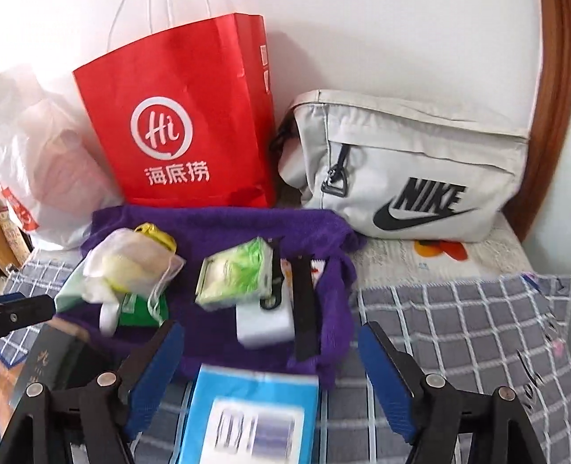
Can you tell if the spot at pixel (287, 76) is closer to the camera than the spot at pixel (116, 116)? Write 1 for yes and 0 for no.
0
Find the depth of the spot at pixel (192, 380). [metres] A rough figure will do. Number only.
0.22
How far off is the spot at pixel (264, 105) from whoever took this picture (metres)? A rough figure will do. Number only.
0.32
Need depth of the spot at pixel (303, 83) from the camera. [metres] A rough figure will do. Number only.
0.35
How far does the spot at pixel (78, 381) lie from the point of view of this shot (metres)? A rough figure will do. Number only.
0.17
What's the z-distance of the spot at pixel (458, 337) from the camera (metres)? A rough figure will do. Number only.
0.23
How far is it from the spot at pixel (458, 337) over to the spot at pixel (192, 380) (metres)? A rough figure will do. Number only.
0.28
